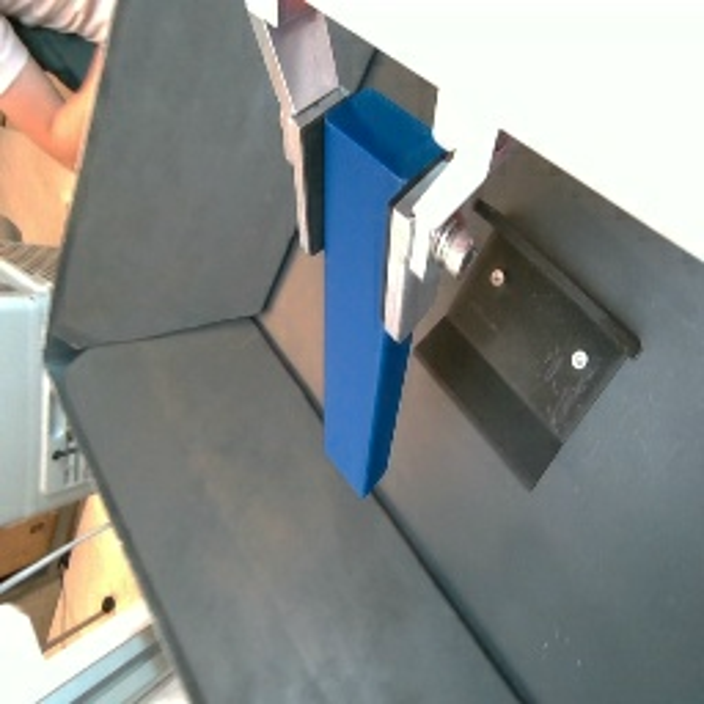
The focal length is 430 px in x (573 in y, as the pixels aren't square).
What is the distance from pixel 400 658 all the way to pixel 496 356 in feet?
0.690

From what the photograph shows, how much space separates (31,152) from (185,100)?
2864 millimetres

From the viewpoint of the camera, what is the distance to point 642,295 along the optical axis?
0.979 ft

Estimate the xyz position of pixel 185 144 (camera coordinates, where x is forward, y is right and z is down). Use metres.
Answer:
(0.417, -0.155, -0.152)

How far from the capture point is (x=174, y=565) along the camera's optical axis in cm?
40.1

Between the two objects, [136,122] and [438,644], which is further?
[136,122]

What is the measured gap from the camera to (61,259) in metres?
0.453

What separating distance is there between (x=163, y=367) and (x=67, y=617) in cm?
248.1

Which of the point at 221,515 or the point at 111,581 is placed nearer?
the point at 221,515

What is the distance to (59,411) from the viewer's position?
78.6 cm

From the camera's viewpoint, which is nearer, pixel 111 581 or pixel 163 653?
pixel 163 653

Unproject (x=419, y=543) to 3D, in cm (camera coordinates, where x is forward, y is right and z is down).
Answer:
(40.5, 7.1, 13.6)

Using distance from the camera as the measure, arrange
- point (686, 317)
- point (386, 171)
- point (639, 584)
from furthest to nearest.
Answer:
point (639, 584)
point (686, 317)
point (386, 171)

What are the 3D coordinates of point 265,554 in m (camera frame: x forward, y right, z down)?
(0.403, -0.074, 0.143)

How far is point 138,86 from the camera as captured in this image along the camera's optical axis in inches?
15.56

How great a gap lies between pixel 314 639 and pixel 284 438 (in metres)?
0.145

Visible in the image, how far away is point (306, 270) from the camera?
1.506 ft

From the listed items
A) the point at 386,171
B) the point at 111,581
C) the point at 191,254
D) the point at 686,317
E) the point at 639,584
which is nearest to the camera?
the point at 386,171

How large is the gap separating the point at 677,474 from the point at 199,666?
39.1cm

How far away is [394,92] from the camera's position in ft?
1.282

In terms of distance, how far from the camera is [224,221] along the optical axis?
0.449 meters

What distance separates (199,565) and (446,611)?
0.752 feet

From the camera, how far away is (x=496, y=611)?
1.209 feet
